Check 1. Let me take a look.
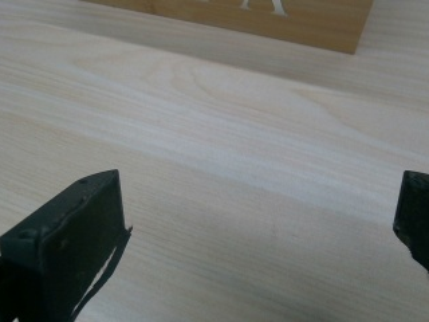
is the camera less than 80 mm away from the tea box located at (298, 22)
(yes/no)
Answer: No
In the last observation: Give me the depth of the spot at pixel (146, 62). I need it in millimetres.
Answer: 205
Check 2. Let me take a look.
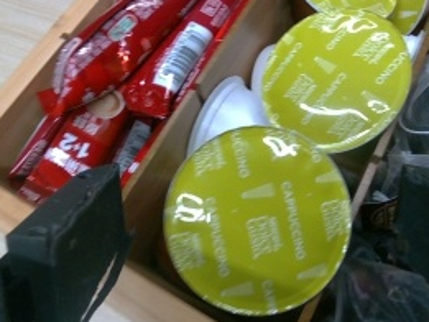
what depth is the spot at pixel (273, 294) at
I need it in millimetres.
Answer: 98
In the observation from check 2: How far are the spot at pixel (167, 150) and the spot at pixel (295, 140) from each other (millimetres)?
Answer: 57
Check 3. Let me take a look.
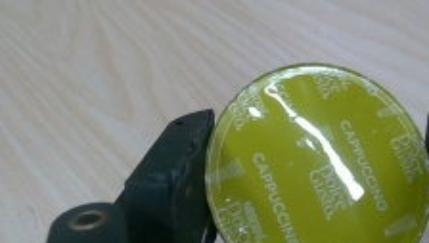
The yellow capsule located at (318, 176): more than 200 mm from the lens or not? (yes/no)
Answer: No
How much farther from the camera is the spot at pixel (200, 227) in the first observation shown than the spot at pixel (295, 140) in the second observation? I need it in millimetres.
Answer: 39
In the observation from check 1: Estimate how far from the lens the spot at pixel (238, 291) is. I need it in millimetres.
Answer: 126
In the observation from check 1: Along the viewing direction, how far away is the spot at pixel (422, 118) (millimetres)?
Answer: 156
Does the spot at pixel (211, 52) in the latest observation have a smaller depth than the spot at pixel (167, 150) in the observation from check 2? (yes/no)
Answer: No
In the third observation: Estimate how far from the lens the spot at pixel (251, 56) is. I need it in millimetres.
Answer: 217
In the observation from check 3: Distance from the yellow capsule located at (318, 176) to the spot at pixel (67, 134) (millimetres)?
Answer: 166
